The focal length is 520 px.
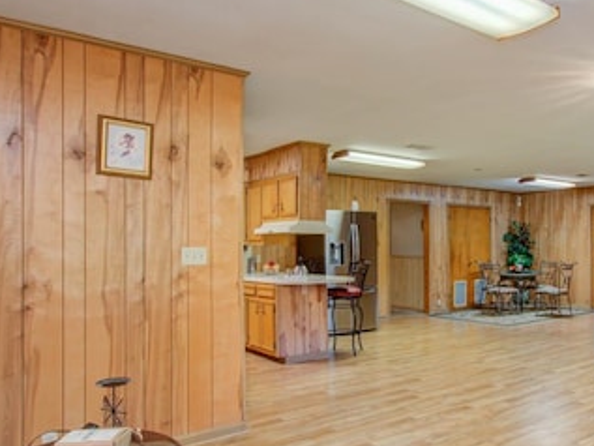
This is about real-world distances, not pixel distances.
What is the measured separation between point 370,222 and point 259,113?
318 cm

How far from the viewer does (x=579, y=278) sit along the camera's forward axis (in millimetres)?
9619

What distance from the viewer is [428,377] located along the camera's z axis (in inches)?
192

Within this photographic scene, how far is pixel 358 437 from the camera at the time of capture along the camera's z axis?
344 centimetres

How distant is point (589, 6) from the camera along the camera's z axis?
2451 millimetres

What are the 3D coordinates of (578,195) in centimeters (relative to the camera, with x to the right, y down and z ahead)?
(579, -57, 978)

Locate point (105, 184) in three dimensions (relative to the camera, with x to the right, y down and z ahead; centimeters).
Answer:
(-110, -22, 347)

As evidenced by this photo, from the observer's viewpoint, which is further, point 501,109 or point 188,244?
point 501,109

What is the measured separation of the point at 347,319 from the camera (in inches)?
289

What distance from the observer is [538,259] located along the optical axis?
34.3ft

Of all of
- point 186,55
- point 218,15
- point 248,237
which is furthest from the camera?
point 248,237

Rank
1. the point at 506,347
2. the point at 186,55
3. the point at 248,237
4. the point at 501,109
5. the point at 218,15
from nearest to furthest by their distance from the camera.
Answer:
the point at 218,15 → the point at 186,55 → the point at 501,109 → the point at 506,347 → the point at 248,237

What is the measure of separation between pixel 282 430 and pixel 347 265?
156 inches

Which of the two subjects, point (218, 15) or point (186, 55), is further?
point (186, 55)

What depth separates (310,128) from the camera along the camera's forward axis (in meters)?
5.56

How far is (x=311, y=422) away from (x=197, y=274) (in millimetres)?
1347

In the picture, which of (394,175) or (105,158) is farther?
(394,175)

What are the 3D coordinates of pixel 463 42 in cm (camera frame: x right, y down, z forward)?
(102, -110, 304)

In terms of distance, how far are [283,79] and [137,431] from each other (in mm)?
2643

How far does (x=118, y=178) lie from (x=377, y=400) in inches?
101

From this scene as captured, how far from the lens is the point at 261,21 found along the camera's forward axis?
302 cm

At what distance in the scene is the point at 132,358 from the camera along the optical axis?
3.46m

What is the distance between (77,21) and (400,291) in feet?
26.7
